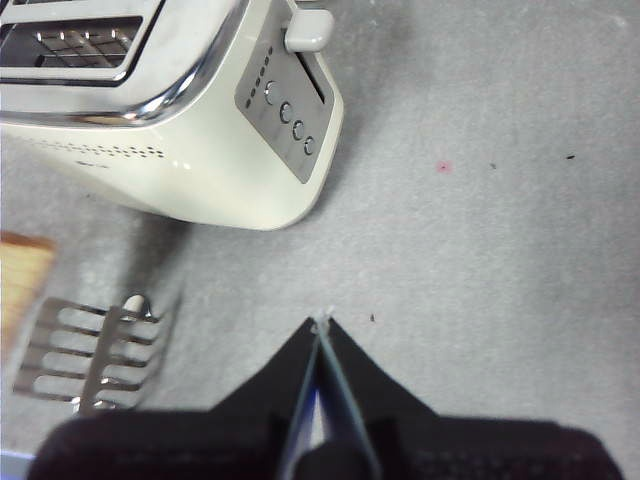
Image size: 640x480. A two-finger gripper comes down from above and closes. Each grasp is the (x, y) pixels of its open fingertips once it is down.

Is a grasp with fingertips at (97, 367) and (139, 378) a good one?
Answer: Yes

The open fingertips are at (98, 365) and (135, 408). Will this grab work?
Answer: Yes

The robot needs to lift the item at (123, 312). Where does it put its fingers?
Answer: [[102, 420], [134, 306]]

